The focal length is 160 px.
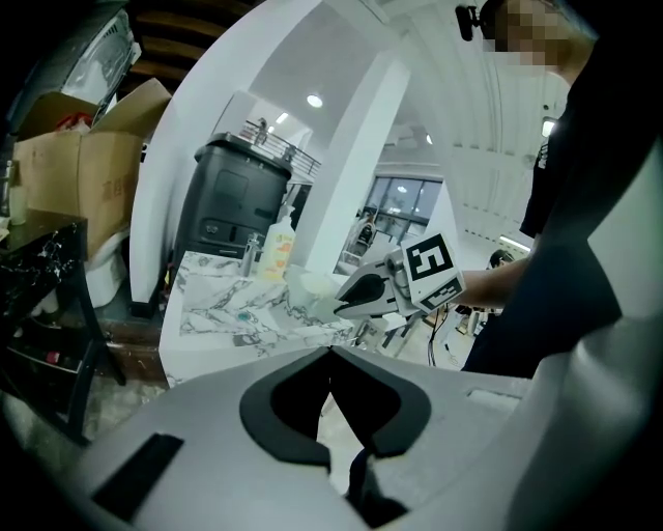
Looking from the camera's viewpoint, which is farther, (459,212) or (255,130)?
(255,130)

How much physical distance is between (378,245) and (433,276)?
6.325 ft

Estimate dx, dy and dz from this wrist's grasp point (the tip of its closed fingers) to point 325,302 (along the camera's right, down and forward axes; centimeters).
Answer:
(-1.6, 0.2, 12.1)

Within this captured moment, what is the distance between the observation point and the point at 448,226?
435.1 centimetres

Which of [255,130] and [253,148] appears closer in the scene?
[253,148]

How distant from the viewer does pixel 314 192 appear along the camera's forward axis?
2.838 ft

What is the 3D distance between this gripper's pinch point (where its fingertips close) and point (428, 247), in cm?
15.3

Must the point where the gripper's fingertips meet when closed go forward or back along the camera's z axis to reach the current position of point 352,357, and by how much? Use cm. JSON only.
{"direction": "back", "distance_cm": 2.3}

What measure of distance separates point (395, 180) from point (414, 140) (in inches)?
85.28

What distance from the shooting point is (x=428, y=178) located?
4649 mm

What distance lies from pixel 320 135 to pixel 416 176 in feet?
11.874

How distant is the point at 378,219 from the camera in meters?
6.179

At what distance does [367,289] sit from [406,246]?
10.0 centimetres

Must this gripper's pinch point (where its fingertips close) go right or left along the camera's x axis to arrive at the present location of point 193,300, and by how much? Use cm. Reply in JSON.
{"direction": "left", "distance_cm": 48.2}

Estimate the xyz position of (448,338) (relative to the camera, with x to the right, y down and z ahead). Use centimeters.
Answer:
(256.3, 160.9, 279.8)

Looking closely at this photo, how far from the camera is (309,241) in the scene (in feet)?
2.702

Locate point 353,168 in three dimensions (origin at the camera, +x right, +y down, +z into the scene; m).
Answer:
(0.117, -0.511, 0.743)

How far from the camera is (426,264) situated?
0.173 metres

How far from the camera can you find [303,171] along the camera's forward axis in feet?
15.548

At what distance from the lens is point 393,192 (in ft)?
18.970

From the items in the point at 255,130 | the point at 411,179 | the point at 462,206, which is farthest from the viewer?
the point at 411,179

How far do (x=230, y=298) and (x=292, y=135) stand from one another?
18.091 feet

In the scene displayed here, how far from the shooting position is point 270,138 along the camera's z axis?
3.831 m

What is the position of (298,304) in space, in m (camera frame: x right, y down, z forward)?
(-0.045, 0.054, 0.212)

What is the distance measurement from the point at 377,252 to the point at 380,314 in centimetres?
177.1

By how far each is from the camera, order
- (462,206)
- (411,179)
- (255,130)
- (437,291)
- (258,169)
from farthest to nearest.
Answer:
(411,179) > (255,130) > (462,206) > (258,169) > (437,291)

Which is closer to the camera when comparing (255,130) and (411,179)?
(255,130)
